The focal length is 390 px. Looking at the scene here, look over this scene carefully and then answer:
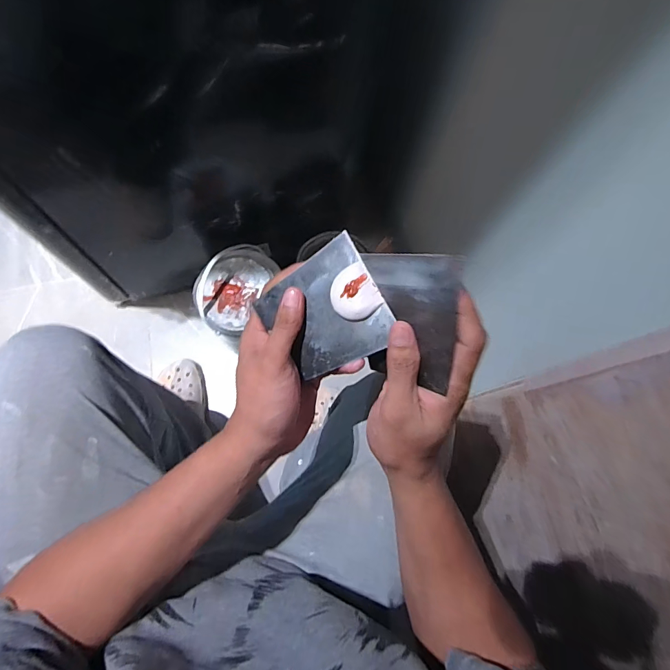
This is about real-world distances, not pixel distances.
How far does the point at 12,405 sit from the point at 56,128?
0.343 meters

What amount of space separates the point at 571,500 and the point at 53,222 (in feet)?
2.682

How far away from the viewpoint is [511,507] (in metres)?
0.612

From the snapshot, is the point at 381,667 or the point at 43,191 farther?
the point at 43,191

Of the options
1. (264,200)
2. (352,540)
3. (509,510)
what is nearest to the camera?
(352,540)

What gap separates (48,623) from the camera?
0.284 m

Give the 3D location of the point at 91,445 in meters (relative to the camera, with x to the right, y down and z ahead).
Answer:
(-0.257, 0.114, 0.410)

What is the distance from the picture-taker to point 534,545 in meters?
0.574

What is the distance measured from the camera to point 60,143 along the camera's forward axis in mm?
475

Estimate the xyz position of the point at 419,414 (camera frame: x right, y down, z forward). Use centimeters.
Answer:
(6.0, 5.5, 28.3)

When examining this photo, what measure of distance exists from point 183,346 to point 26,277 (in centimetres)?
46.0

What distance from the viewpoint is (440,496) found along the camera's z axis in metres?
0.330

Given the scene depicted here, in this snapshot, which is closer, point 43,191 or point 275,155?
point 43,191

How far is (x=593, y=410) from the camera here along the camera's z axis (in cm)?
41.5

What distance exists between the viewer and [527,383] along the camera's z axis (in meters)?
0.509

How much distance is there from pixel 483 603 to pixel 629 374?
0.778 ft

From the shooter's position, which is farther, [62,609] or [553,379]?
[553,379]

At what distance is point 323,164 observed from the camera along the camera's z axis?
81.3cm

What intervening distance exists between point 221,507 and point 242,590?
0.094 m

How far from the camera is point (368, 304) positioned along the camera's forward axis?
0.995 ft

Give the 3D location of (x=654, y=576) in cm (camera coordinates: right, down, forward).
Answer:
(29.4, 22.0, 38.5)

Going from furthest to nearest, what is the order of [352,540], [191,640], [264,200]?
1. [264,200]
2. [352,540]
3. [191,640]

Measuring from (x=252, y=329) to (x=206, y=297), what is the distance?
1.427 feet
